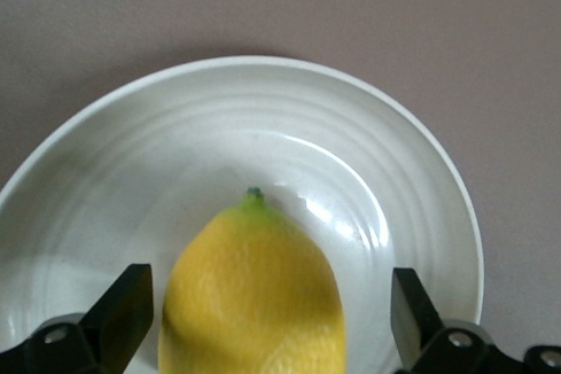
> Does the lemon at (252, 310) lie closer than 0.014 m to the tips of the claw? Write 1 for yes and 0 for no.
0
